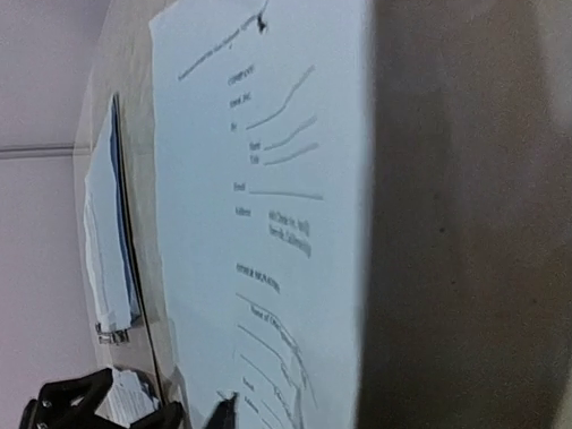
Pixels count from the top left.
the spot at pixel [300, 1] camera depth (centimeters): 10.4
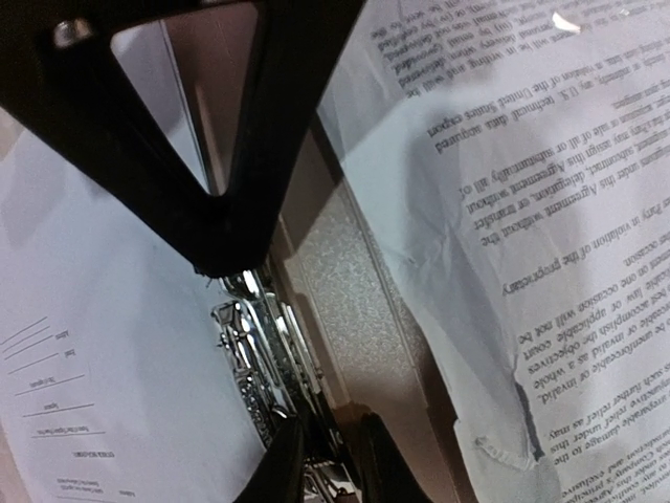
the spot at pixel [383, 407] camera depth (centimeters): 9.4
